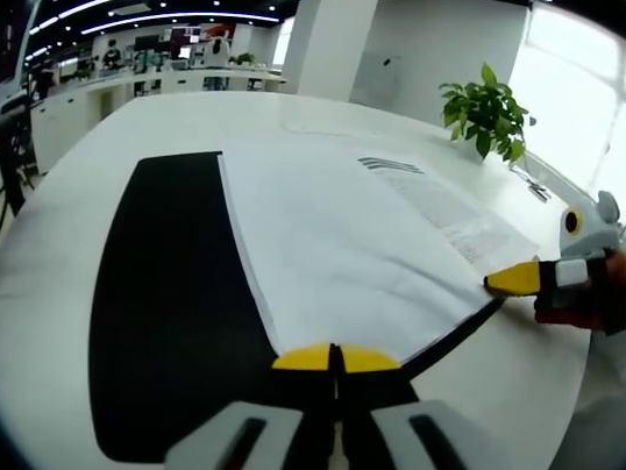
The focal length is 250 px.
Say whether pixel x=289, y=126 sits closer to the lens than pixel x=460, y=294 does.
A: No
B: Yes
A
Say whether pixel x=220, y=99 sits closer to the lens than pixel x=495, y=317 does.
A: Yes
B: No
B
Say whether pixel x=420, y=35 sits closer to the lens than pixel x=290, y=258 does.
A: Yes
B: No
B
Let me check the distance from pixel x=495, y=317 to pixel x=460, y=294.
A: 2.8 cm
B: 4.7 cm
B
